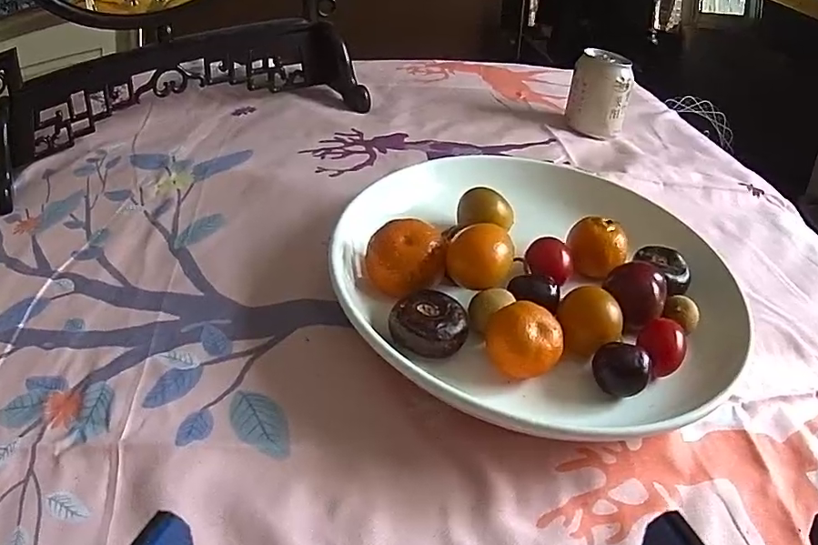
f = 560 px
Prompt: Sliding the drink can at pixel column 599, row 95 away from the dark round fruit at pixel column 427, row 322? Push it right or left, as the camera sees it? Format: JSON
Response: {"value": "right"}

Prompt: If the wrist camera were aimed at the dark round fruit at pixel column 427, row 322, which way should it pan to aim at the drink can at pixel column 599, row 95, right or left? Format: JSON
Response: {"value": "right"}

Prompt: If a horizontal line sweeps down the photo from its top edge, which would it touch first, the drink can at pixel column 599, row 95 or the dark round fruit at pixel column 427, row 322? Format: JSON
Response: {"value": "the drink can"}

